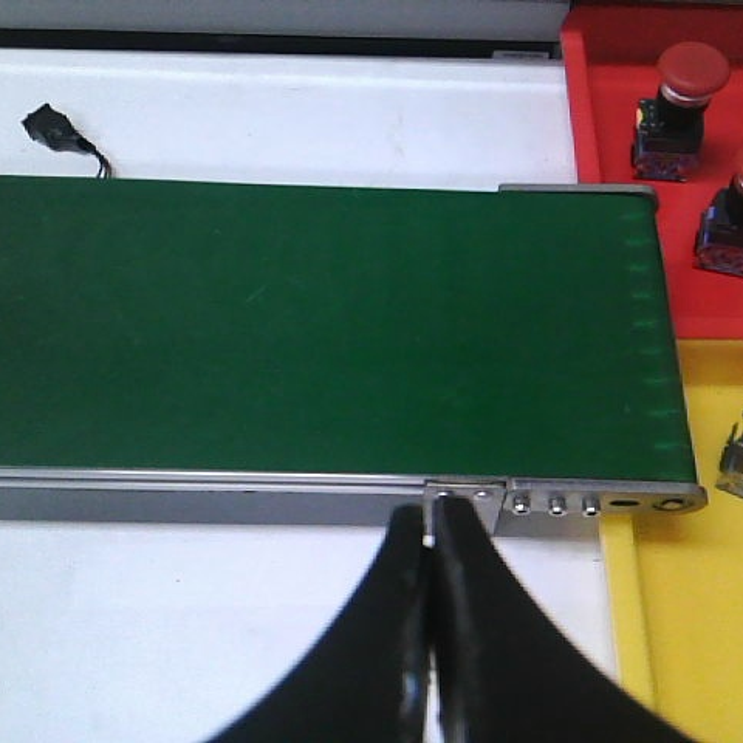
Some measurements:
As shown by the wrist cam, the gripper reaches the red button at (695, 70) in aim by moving up.
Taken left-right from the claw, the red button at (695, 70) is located 14 centimetres to the right.
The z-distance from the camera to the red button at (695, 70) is 40 centimetres.
